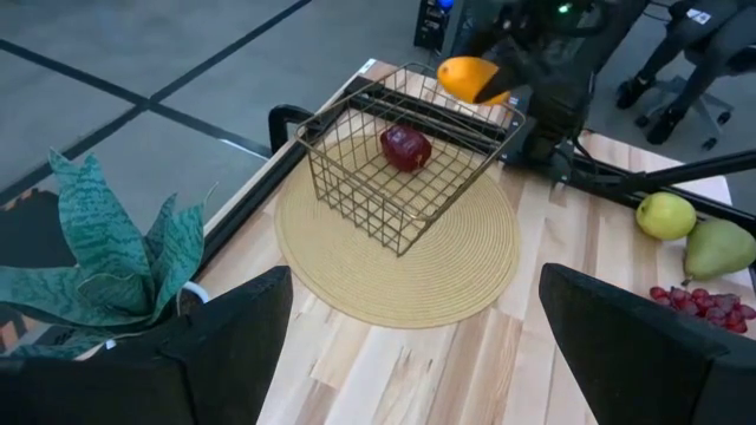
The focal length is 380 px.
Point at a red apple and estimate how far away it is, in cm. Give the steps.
Position in the image: (405, 149)
Edges: (386, 129), (423, 166)
Size in the image = sqrt((423 - 386)^2 + (166 - 129)^2) = 52 px
Real size ≈ 8.5 cm
Distance = focal length * real size / size in the image = 380 * 8.5 / 52 = 62.1 cm
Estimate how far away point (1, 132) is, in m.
1.830
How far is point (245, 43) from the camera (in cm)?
263.4
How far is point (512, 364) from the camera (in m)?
0.459
